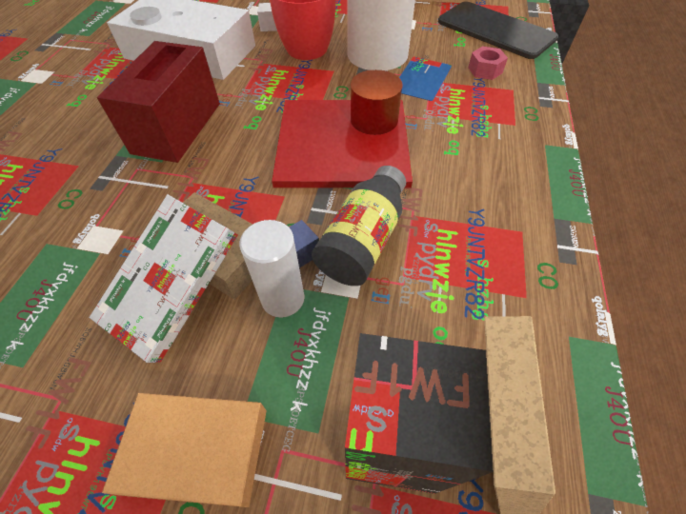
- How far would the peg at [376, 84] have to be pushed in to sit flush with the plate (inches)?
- Around 1.7 in
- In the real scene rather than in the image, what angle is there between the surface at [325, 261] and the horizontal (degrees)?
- Around 90 degrees
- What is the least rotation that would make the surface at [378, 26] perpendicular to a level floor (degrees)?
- Around 0 degrees
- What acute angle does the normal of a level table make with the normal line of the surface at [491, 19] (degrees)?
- Around 0 degrees
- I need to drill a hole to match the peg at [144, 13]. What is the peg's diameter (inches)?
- Around 1.4 in
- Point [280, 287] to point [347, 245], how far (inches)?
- Around 2.3 in
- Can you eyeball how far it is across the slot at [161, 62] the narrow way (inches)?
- Around 0.9 in
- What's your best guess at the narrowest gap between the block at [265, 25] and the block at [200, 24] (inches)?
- Around 1.5 in
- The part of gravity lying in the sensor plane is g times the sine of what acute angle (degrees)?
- Around 34 degrees
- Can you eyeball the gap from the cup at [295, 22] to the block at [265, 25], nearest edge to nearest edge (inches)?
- Around 1.2 in
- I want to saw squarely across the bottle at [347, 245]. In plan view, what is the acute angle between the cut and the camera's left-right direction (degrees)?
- Around 27 degrees
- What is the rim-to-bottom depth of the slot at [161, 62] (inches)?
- Around 0.3 in
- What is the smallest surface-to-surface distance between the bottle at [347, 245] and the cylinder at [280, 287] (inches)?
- Around 0.7 in
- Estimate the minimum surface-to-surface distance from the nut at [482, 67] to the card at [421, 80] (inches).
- Around 0.8 in
